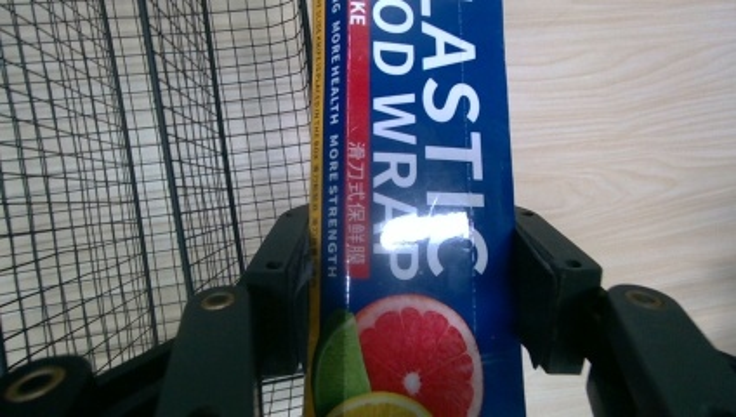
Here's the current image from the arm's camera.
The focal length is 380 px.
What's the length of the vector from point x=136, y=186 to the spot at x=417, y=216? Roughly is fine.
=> 30cm.
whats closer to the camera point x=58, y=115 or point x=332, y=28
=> Point x=332, y=28.
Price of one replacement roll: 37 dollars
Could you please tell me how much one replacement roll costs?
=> One replacement roll costs 37 dollars.
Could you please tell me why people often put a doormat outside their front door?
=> People put a doormat there so that visitors can wipe dirt off their shoes before coming inside.
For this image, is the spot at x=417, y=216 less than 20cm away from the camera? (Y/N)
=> Y.
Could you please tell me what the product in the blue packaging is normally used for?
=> It is normally used for covering or wrapping food to keep it fresh.
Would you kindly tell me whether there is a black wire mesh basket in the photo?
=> Yes, there is a black wire mesh basket in the photo.
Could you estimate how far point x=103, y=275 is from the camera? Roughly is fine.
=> 30cm.
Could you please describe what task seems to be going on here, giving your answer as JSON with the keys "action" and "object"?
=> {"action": "gripping", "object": "box of plastic food wrap"}
